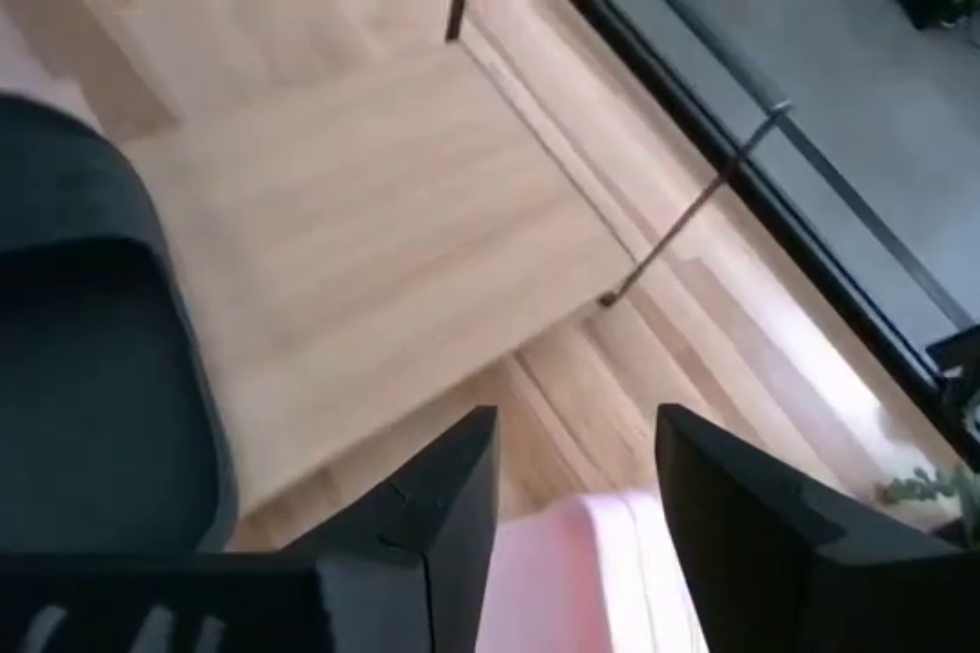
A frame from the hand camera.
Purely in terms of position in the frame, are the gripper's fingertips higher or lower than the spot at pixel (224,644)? The gripper's fingertips are higher in the frame.
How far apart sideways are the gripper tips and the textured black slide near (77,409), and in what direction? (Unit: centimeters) 19.2 centimeters left, roughly.
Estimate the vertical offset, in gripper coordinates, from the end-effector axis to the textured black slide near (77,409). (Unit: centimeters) Move the gripper 5.7 centimeters down.
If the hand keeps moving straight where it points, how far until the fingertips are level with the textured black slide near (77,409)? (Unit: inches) 4.3 inches in the pointing direction.
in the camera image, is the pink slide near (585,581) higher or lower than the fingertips In the camera image, the pink slide near (585,581) appears lower than the fingertips.
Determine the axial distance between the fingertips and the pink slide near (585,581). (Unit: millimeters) Close to 126 millimeters.
